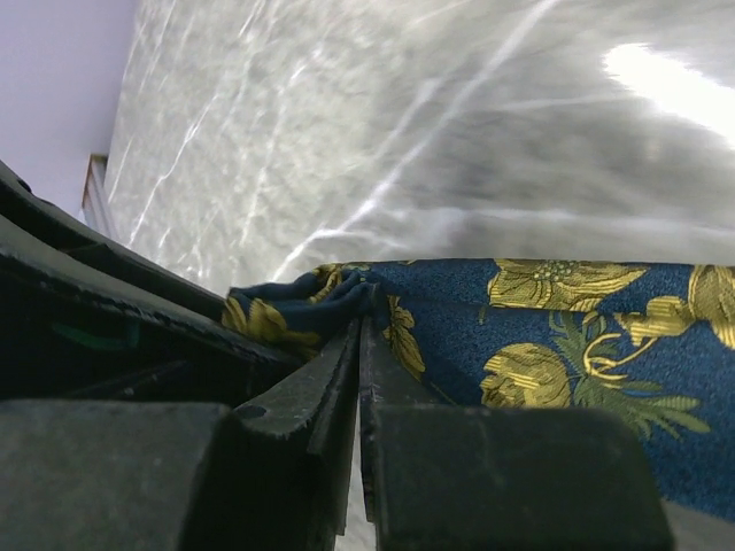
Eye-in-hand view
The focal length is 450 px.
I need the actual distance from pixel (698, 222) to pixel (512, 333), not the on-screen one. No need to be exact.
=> ~5 cm
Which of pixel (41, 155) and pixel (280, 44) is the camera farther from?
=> pixel (41, 155)
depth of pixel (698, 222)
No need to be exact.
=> ~9 cm
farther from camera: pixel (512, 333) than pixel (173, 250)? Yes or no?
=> no
